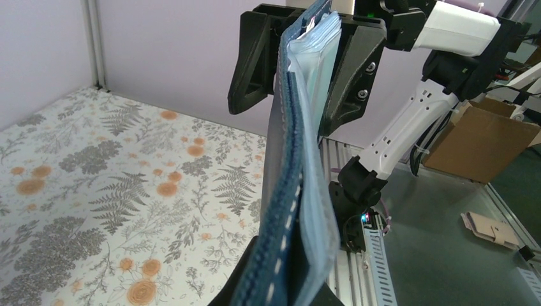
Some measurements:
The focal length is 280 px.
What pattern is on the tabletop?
It has grey ferns and plants with orange round blooms on a pale background.
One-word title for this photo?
Robotics
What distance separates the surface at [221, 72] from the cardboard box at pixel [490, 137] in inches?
approx. 31.9 inches
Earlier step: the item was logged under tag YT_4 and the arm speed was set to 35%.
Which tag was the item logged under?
The item was logged under tag YT_4.
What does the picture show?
A close-up of blue fabric by a black gripper, with a white and black robot arm beside a table with a plant-patterned surface.
